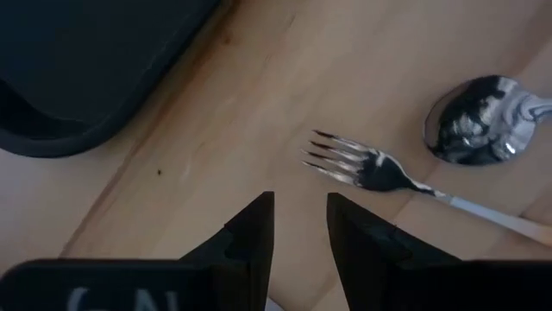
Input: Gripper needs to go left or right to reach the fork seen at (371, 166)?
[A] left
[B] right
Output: B
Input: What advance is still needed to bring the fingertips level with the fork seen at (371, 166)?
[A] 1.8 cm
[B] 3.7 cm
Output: B
